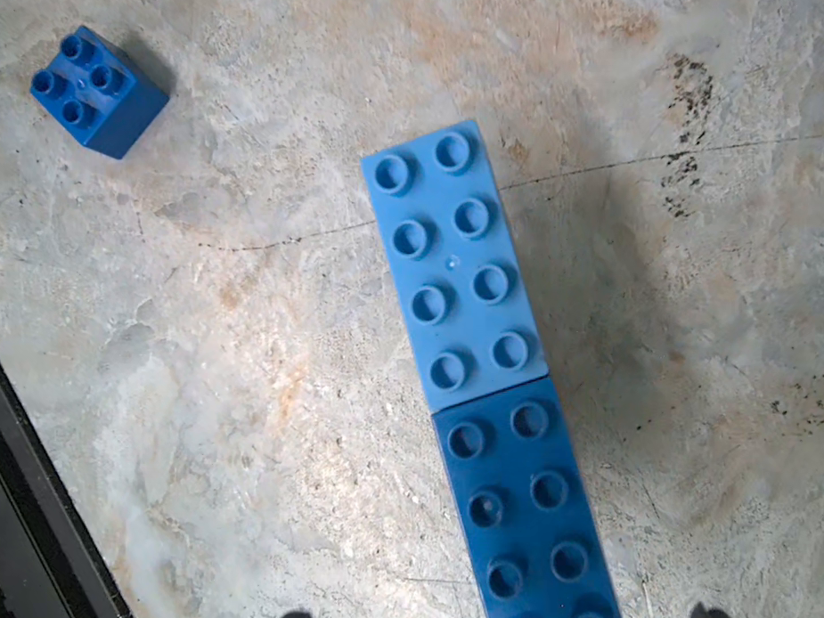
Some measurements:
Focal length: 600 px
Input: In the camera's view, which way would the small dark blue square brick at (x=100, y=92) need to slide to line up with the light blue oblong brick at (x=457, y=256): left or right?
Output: Right.
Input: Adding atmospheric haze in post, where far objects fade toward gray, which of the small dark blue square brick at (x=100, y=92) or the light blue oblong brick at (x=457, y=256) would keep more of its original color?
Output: The light blue oblong brick.
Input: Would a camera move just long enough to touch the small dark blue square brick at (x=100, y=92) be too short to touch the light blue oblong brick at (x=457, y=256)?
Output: No.
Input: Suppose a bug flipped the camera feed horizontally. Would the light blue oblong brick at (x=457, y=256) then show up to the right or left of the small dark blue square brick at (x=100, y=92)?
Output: Left.
